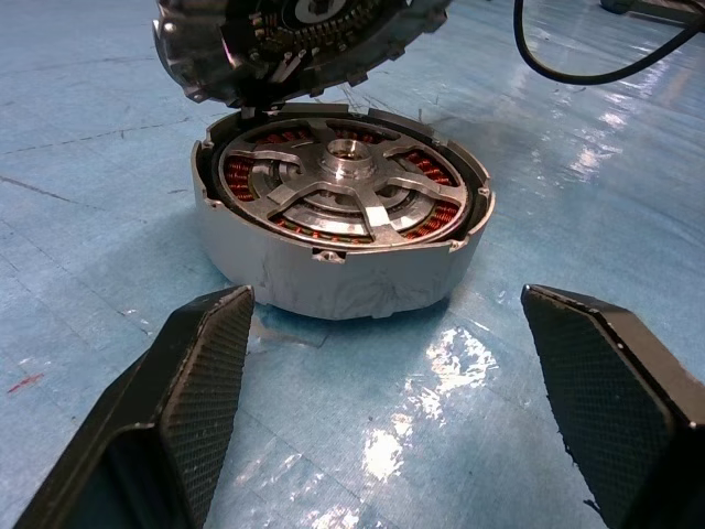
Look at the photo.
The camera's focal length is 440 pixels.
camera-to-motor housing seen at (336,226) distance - 11.8 cm
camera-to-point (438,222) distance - 12.5 cm
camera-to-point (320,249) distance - 10.3 cm
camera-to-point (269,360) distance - 11.2 cm
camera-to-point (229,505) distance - 8.6 cm
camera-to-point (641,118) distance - 31.2 cm
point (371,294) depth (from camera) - 11.2 cm
